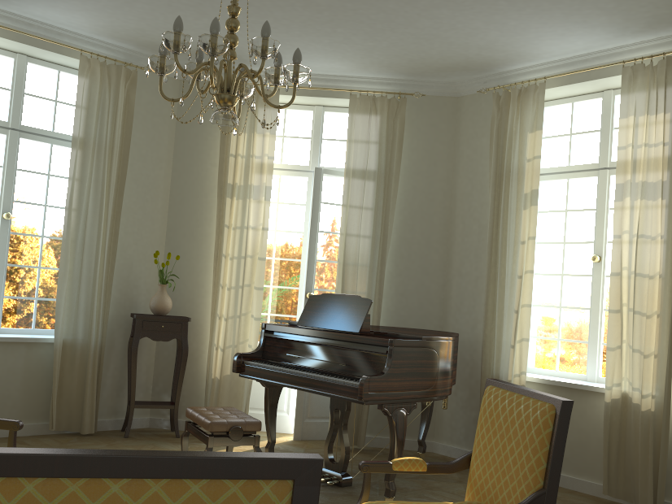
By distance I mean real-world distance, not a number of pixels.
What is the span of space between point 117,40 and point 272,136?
5.43 ft

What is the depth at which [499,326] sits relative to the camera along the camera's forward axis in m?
6.35

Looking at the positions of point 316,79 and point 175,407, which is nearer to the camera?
point 175,407

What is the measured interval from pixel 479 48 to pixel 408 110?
123cm

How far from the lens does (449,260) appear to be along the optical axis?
23.1ft

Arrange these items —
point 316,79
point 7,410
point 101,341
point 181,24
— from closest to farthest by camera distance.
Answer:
point 181,24
point 7,410
point 101,341
point 316,79

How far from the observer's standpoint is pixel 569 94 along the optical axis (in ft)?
21.4

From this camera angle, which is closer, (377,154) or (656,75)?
(656,75)

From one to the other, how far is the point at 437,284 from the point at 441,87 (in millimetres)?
1947

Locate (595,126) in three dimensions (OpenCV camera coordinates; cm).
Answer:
(230, -111, 636)

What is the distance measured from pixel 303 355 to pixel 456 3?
112 inches

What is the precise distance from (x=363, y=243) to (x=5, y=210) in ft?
10.7

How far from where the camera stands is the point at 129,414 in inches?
259

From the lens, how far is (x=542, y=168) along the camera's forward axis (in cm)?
670

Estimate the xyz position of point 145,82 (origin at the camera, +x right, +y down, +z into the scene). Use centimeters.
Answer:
(-186, -165, 708)

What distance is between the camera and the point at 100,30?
6.42 meters

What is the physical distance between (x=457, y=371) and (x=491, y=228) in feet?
4.63

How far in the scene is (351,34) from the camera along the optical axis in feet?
19.8

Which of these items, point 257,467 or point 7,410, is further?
point 7,410

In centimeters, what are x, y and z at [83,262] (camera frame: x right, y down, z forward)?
(-226, 10, 649)

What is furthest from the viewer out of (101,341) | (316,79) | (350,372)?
(316,79)

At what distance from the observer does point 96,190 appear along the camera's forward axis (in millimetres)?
6570

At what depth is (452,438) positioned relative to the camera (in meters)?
6.77
